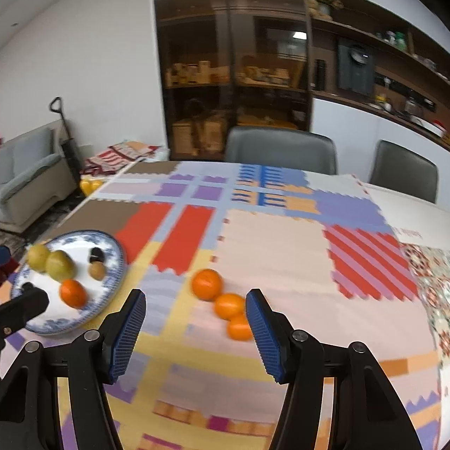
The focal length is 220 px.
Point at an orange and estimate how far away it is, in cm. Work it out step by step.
Position in the image: (206, 281)
Opposite edges: (191, 284), (222, 284)
Size in the image = 222 - 191 = 31 px
Real size ≈ 3.8 cm
Depth = focal length · real size / size in the image = 220 · 3.8 / 31 = 27.0 cm
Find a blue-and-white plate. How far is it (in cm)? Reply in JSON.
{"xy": [60, 317], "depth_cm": 23.5}
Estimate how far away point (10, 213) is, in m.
1.280
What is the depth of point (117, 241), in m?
0.344
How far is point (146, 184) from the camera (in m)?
0.543
